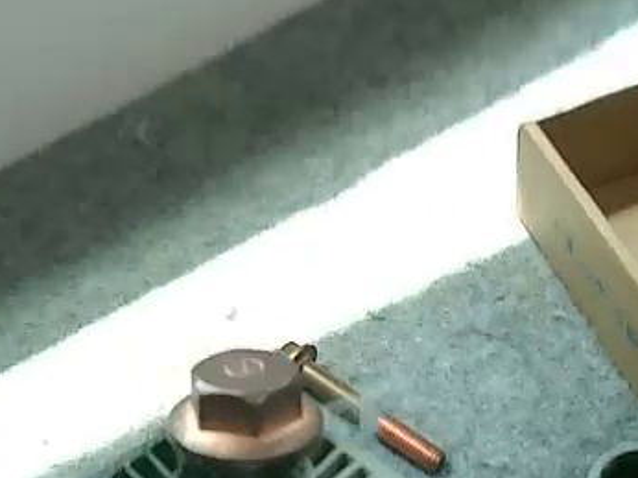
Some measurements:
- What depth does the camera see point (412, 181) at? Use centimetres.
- Its depth is about 40.0 cm.
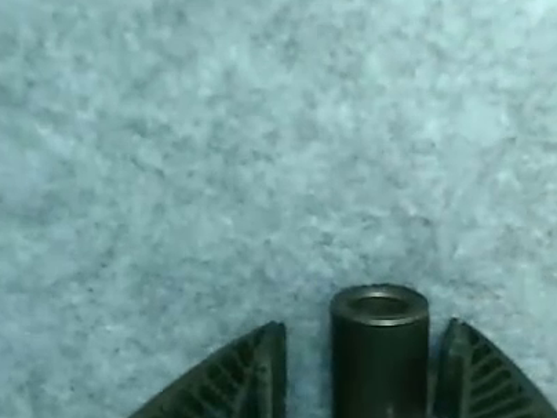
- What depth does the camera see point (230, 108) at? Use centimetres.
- Its depth is about 11.3 cm.
